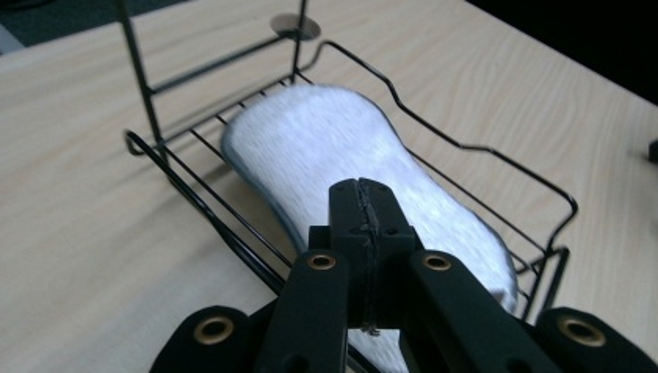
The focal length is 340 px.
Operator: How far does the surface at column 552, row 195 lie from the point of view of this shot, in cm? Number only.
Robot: 26.8
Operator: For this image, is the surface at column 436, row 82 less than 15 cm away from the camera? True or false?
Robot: false
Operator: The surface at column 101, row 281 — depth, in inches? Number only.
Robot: 6.4
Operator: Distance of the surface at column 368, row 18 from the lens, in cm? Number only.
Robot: 37.2
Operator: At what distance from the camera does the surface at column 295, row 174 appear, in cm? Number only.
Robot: 16.4
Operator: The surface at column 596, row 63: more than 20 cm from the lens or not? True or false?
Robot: true
